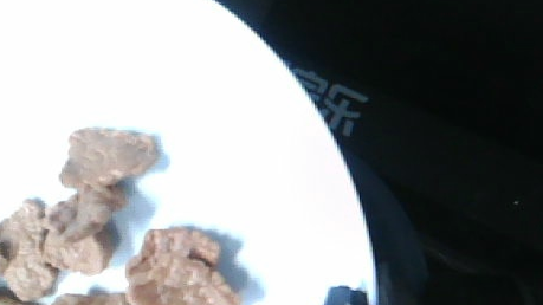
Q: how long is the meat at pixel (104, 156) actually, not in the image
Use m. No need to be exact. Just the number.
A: 0.02
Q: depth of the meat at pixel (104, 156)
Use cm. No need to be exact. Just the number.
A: 14
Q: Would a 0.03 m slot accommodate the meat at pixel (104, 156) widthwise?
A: Yes.
